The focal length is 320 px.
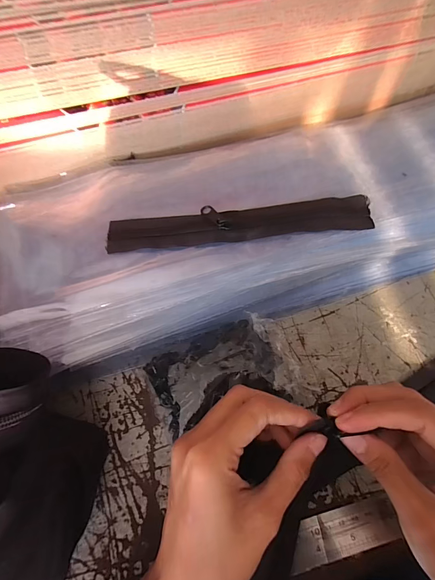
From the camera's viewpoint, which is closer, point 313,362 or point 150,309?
point 150,309

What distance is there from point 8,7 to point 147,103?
0.335ft

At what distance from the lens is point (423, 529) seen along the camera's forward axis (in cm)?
15.0

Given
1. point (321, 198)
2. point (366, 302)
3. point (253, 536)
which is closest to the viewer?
point (253, 536)

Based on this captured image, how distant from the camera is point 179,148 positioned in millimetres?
311

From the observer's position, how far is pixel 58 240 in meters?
0.254

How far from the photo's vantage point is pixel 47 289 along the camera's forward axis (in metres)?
0.237

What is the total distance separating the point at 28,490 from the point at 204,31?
31.7 centimetres

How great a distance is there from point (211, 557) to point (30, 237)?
25.0 cm

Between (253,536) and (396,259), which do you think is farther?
(396,259)

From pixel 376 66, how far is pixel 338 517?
0.390 m

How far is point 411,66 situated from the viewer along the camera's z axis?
31.6 cm

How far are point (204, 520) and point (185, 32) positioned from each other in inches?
12.52

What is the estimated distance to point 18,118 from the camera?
25.5cm

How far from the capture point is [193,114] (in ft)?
0.931

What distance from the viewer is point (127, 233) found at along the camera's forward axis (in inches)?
9.90

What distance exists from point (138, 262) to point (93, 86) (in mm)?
143

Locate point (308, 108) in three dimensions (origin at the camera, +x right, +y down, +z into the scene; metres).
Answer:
(0.093, -0.184, 0.319)

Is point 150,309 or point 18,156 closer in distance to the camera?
point 150,309

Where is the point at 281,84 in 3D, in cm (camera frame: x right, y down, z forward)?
(5.9, -18.9, 29.0)

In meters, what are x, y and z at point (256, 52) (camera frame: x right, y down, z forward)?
(0.032, -0.198, 0.262)

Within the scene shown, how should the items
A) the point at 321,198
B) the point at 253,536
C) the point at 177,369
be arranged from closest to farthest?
the point at 253,536
the point at 177,369
the point at 321,198

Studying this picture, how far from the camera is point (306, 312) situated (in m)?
0.284
